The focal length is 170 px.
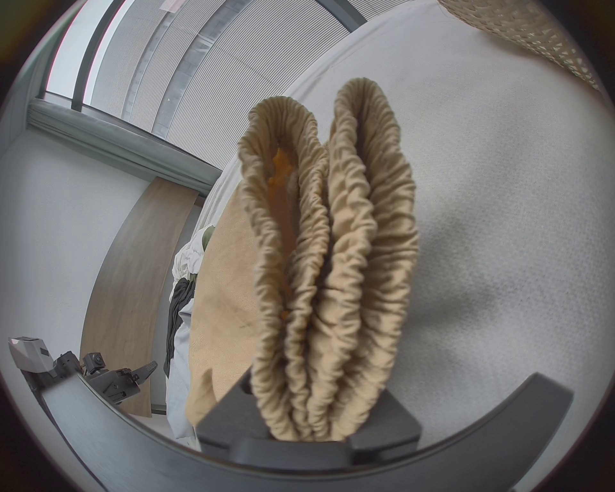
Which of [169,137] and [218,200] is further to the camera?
[169,137]

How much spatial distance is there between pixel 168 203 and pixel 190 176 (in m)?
0.263

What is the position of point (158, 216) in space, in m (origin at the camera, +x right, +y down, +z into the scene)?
(-0.993, -0.203, 0.874)

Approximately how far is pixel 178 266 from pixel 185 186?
0.988 meters

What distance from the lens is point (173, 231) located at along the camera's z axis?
2.991 ft

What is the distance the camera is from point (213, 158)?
1.088 metres

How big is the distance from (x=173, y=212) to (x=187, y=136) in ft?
1.859

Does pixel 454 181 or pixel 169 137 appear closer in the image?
pixel 454 181

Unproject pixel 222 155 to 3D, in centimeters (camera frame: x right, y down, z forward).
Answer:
(-63.8, -69.1, 108.4)

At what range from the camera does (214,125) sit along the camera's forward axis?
0.896 m

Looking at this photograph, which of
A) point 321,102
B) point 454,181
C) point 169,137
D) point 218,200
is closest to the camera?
point 454,181

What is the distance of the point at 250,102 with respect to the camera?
0.823 meters

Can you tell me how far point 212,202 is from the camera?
2.268ft

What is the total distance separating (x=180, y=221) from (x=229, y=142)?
662 millimetres

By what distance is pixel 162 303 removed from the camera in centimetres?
69.6

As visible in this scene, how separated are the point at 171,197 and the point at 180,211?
0.480ft

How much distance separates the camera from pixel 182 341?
0.292 meters

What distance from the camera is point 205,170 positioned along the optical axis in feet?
3.457

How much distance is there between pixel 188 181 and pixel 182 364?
1.269 metres

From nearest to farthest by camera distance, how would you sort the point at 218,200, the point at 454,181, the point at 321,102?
1. the point at 454,181
2. the point at 321,102
3. the point at 218,200

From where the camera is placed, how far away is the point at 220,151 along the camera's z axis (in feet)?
3.453

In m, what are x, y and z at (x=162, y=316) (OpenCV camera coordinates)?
(-0.762, 0.373, 0.662)

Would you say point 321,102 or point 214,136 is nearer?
point 321,102
